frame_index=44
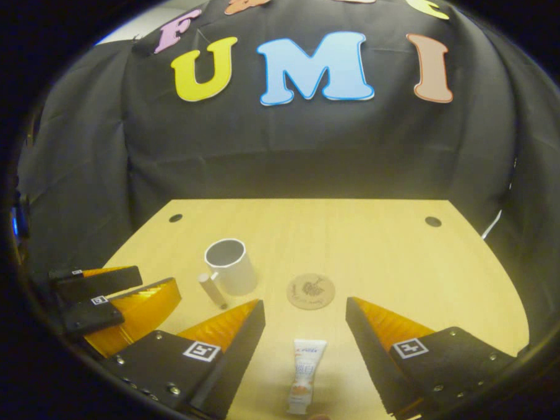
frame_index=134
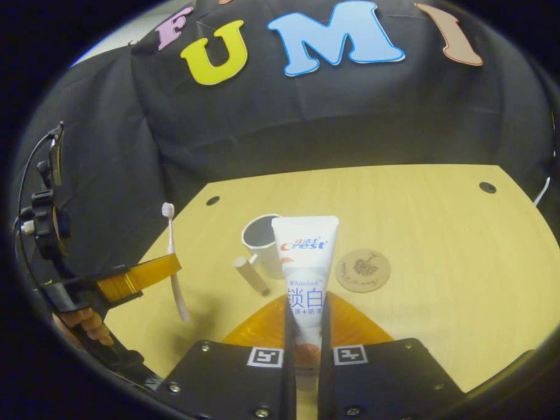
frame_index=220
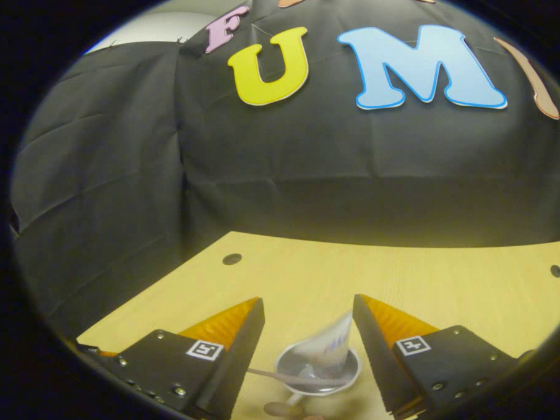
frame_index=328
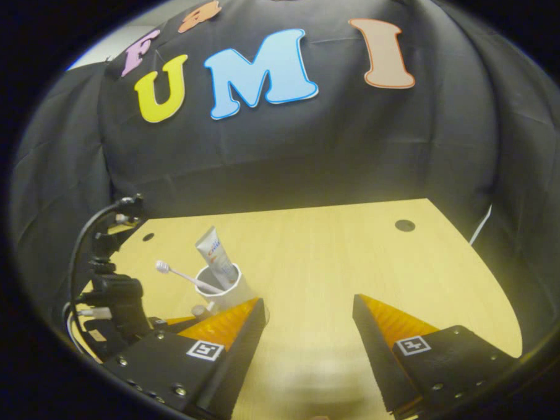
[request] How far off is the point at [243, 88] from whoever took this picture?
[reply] Around 19.7 inches.
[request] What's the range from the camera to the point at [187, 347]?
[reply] Approximately 2.6 inches.
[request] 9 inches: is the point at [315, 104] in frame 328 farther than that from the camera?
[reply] yes
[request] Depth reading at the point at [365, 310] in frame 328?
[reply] Depth: 4.5 inches.
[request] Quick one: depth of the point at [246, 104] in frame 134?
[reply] 24.4 inches, roughly.
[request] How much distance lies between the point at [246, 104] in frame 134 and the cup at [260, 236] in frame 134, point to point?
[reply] Roughly 22.4 inches.
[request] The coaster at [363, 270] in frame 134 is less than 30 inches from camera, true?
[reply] yes
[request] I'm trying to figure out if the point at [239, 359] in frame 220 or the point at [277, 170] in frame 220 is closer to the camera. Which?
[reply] It's the point at [239, 359] in frame 220.
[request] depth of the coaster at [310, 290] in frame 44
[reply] Somewhere near 13.2 inches.
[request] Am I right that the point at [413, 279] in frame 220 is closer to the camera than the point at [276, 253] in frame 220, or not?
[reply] yes
